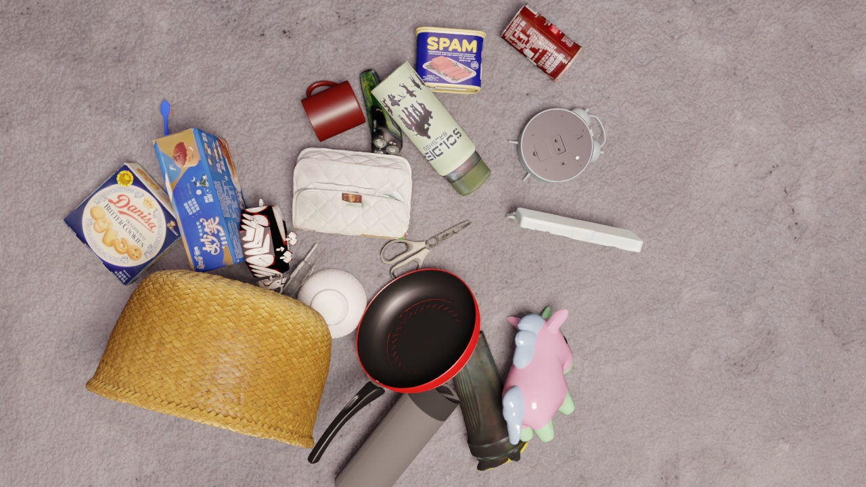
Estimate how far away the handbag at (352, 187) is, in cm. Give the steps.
Edge pixels: (292, 192), (411, 192)
Physical size parallel to the image plane ≈ 19.3 cm
Size in the image = 411 - 292 = 119 px
Focal length ≈ 620 px
Depth = focal length * physical size / size in the image = 620 * 19.3 / 119 = 100.6 cm
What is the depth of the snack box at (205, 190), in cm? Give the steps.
Edge pixels: (185, 129), (227, 266)
Physical size parallel to the image plane ≈ 22.1 cm
Size in the image = sqrt((227 - 185)^2 + (266 - 129)^2) = 143 px
Depth = focal length * physical size / size in the image = 620 * 22.1 / 143 = 95.8 cm
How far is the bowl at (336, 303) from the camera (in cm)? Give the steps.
Edge pixels: (310, 275), (357, 326)
Physical size parallel to the image plane ≈ 11.4 cm
Size in the image = sqrt((357 - 310)^2 + (326 - 275)^2) = 69 px
Depth = focal length * physical size / size in the image = 620 * 11.4 / 69 = 102.4 cm
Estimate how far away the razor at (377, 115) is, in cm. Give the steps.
Edge pixels: (373, 69), (388, 154)
Physical size parallel to the image plane ≈ 14.1 cm
Size in the image = sqrt((388 - 373)^2 + (154 - 69)^2) = 86 px
Depth = focal length * physical size / size in the image = 620 * 14.1 / 86 = 101.7 cm
